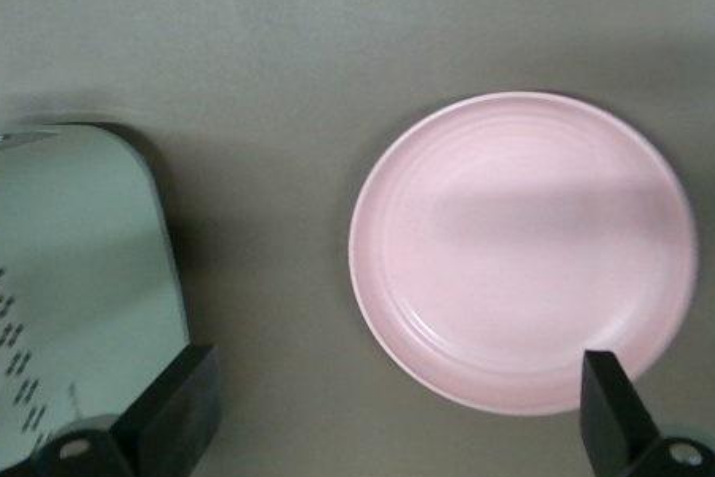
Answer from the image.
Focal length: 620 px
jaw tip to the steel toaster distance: 207 mm.
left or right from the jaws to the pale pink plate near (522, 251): Right.
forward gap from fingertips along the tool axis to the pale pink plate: 213 mm.
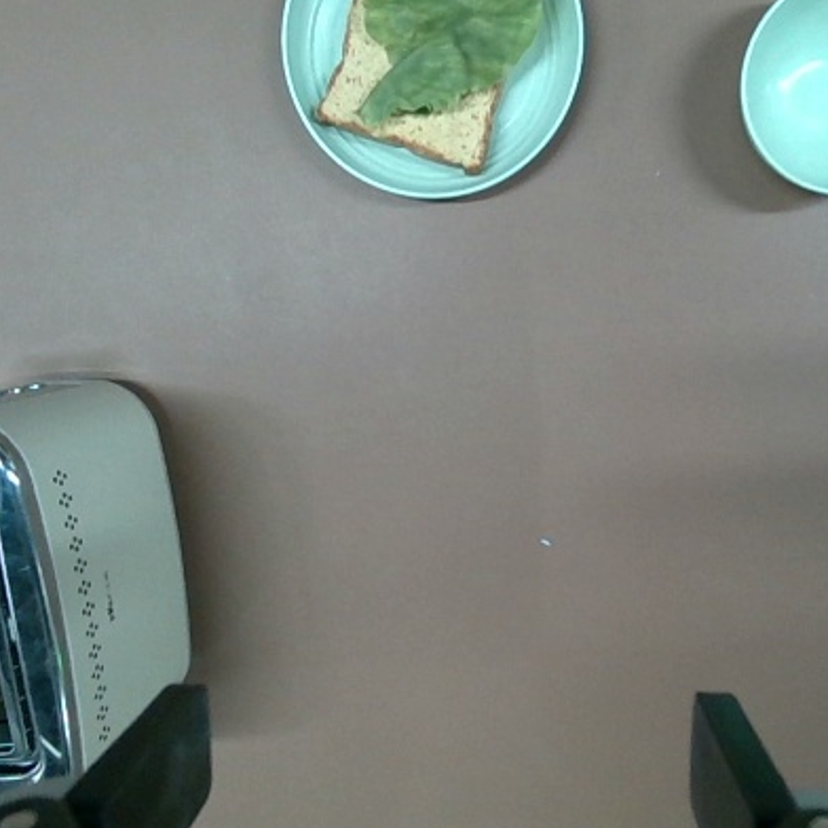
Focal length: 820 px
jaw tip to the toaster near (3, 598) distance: 388 mm.
